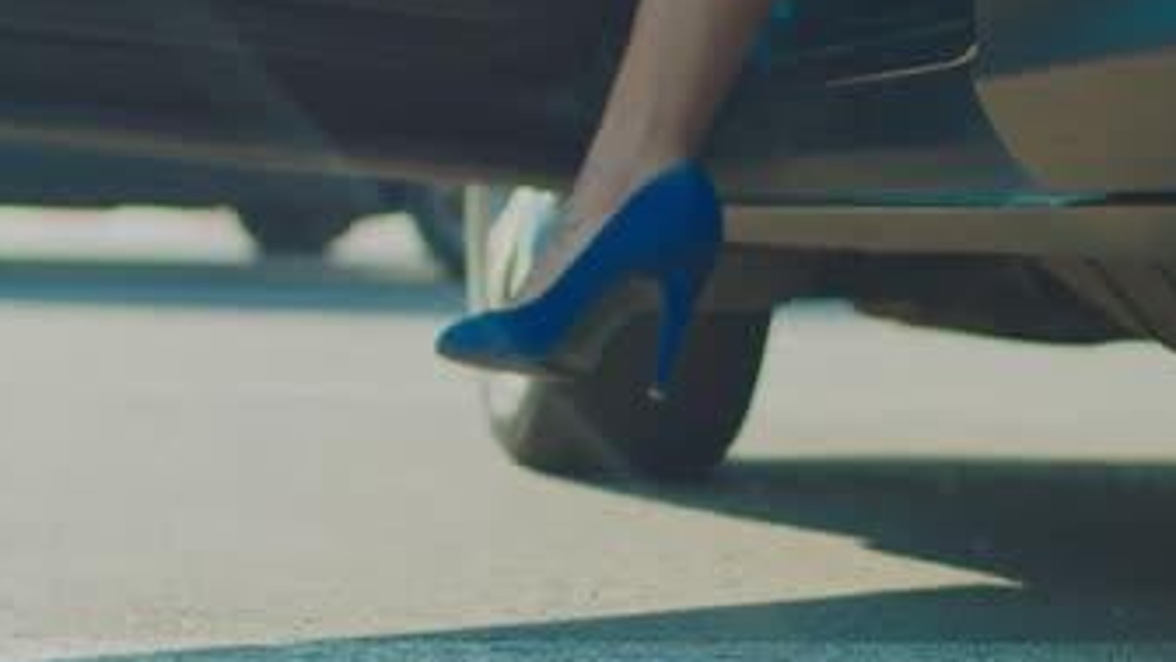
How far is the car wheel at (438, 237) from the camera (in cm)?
828.9
